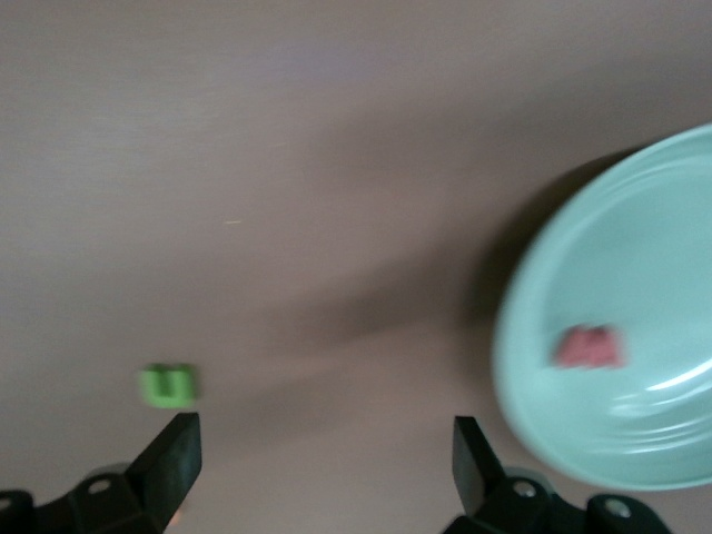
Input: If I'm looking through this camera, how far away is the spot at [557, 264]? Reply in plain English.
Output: 21.6 centimetres or so.
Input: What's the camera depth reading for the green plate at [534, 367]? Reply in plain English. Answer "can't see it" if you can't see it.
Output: That's 23.3 centimetres.
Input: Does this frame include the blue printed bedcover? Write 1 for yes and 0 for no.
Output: 0
